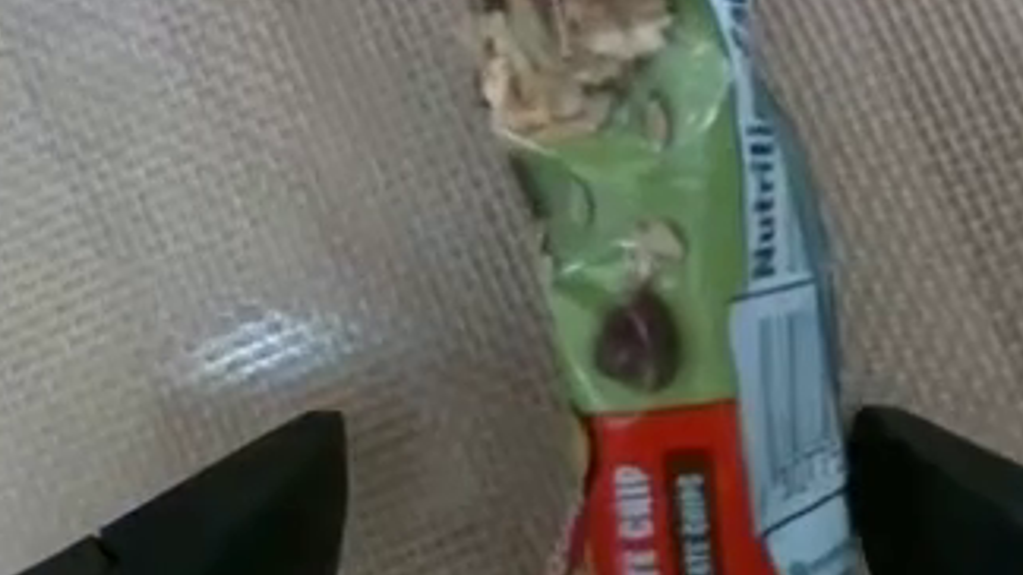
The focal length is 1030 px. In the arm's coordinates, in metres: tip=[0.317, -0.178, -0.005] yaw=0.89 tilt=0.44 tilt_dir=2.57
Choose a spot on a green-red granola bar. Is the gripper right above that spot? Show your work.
Green-red granola bar: at (652, 244)
Going straight down, the gripper lands at: (610, 460)
Offset right in the image: about 0.003 m
Offset up in the image: about 0.020 m
Image right, in the arm's axes = (cos(yaw), sin(yaw)) = (cos(0.89), sin(0.89)) = (0.629, 0.777)
Image up, in the arm's axes = (-sin(yaw), cos(yaw)) = (-0.777, 0.629)
Move = offset right * image right + offset up * image up = 0.003 * (0.629, 0.777) + 0.020 * (-0.777, 0.629) = (-0.014, 0.015) m
New position = tip + move = (0.317, -0.178) + (-0.014, 0.015) = (0.303, -0.163) m
Length of the move = sqrt((-0.014)^2 + 0.015^2) = 0.021 m
Lined up (within 0.02 m)? 0.021 >= 0.02, so no
